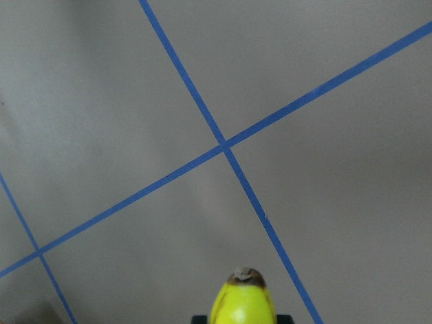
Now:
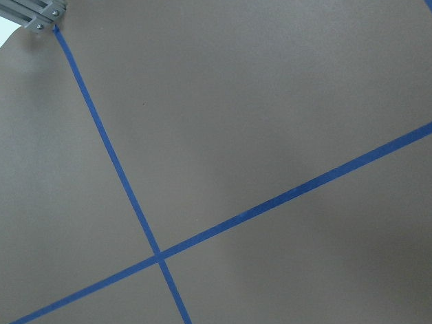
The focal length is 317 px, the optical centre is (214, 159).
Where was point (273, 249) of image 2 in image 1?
[349, 123]
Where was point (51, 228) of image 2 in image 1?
[106, 131]
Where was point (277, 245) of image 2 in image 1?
[354, 118]
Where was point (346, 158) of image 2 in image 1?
out of view
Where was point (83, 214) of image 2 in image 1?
[139, 113]
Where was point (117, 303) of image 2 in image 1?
[181, 197]
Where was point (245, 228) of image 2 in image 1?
[318, 104]
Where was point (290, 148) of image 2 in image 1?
[370, 10]
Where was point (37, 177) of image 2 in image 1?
[86, 81]
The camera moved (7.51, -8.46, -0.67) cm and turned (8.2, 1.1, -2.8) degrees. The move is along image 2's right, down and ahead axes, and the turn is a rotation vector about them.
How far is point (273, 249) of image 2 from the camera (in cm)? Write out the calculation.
In image 1: (349, 123)
Lens distortion: small
Without the rotation = (349, 123) rotated by (-8.2, -1.1, 2.8) degrees = (342, 175)
Disparity in y = 175 - 249 = -74 px
Pixels from centre = 175 - 159 = 16 px
Depth = (focal length × move down - pixels from centre × move ahead) / disparity = (317 × (-8.46) - 16 × (-0.67)) / (-74) = (-2681.82 - (-10.72)) / (-74) = -2671.1 / (-74) = 36.1 cm
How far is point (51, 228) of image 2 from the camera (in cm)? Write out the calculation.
In image 1: (106, 131)
Lens distortion: small
Without the rotation = (106, 131) rotated by (-8.2, -1.1, 2.8) degrees = (100, 171)
Disparity in y = 171 - 228 = -57 px
Pixels from centre = 171 - 159 = 12 px
Depth = (focal length × move down - pixels from centre × move ahead) / disparity = (317 × (-8.46) - 12 × (-0.67)) / (-57) = (-2681.82 - (-8.04)) / (-57) = -2673.78 / (-57) = 46.9 cm
